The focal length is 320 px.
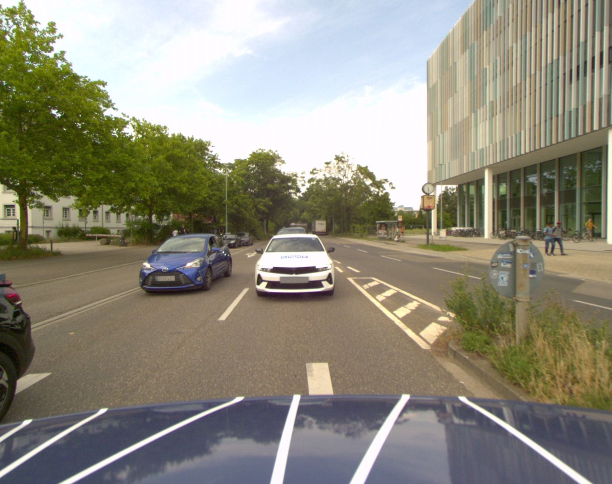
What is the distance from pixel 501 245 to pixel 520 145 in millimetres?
11547

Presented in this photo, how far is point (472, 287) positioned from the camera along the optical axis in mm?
4028

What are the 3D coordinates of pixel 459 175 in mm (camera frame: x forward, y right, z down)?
(42746, 20075, -8749)

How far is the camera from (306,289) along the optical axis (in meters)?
6.34

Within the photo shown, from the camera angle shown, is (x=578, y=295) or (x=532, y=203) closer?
(x=578, y=295)

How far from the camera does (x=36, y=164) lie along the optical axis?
1310 cm

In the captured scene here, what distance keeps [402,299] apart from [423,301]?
466 millimetres

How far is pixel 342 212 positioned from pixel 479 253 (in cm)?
4431

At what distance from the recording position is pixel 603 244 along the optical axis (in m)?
23.4

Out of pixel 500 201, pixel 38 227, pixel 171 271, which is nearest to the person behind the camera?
pixel 171 271

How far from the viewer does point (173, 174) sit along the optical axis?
27015mm

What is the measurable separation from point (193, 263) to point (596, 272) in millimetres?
14070

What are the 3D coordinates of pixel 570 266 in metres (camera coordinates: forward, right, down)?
(13.63, 10.85, 1.01)

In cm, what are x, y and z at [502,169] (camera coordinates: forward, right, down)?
(3821, 2292, -854)

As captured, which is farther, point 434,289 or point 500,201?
point 500,201

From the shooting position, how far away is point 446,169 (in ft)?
150

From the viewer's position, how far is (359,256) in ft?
62.3

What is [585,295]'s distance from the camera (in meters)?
8.36

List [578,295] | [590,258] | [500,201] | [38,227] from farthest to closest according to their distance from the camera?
[500,201] → [38,227] → [590,258] → [578,295]

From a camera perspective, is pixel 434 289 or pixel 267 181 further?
pixel 267 181

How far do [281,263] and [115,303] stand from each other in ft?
14.3

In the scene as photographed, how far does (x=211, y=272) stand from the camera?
8.78 m

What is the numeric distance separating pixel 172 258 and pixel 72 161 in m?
10.4
